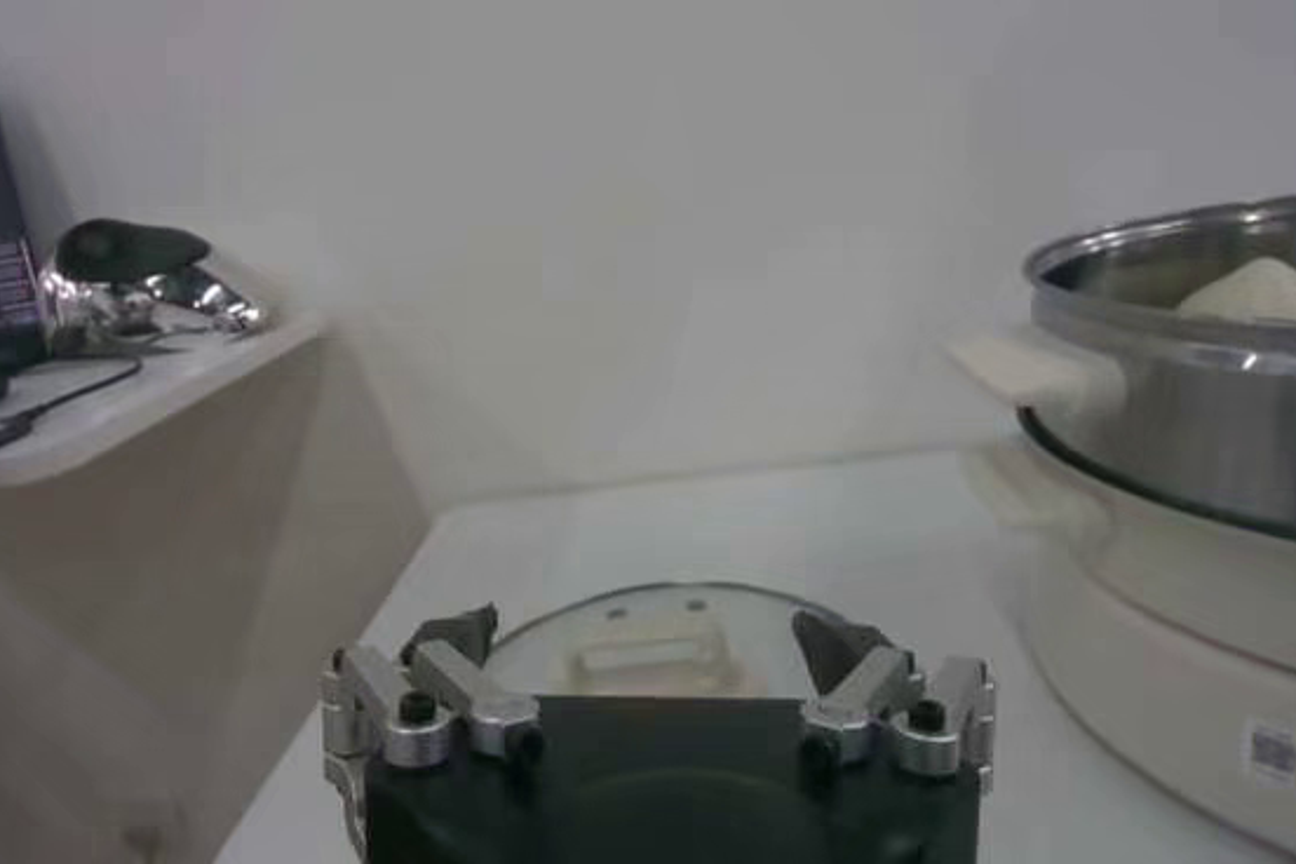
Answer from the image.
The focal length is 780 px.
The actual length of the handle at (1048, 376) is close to 79 millimeters.
